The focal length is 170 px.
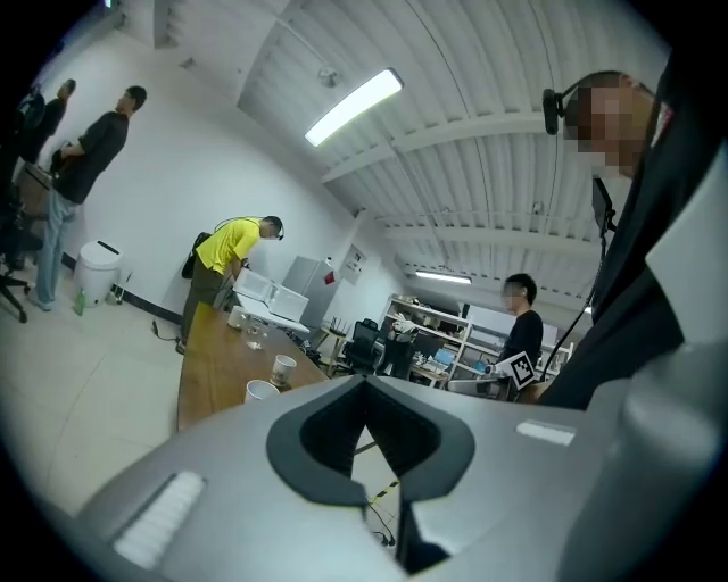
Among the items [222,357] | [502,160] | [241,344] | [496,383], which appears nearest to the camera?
[496,383]

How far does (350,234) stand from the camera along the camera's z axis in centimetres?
293.1

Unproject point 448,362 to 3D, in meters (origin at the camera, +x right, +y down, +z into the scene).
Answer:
(1.365, 1.167, 2.440)

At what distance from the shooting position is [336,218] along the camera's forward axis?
9.166 ft

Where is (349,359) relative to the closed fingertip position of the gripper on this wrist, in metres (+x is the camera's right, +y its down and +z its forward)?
(-0.248, 1.269, 2.934)

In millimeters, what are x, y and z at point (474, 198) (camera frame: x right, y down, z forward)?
(1403, -1135, 1780)

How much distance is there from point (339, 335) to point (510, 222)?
9.401 feet

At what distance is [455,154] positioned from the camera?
4.470 ft

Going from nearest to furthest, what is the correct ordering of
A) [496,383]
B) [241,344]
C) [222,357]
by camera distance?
[496,383] → [222,357] → [241,344]

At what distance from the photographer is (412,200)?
235.7cm

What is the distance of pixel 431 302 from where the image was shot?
4927 mm

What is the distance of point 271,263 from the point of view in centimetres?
218.5

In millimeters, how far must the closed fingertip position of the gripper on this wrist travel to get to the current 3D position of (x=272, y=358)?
742

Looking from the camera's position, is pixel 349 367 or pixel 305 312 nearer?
pixel 305 312

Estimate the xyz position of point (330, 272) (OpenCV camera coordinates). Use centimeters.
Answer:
(-43.0, -22.1, 225.4)

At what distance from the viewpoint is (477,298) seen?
3.55 metres

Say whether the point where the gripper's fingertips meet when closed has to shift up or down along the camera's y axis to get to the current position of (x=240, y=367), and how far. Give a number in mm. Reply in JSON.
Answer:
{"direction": "down", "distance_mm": 214}

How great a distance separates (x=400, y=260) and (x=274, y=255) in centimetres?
299.1

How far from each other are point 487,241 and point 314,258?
260.7 centimetres

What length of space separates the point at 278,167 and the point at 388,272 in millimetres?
2934

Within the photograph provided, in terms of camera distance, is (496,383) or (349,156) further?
(349,156)

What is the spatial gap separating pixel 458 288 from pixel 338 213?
3.21m

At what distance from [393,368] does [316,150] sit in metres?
3.29

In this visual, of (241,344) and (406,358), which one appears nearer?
(241,344)

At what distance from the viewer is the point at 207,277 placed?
1261 mm

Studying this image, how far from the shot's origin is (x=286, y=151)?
1.95 m

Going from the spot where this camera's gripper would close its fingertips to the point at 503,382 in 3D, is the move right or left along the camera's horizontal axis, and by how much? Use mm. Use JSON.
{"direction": "right", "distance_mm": 265}
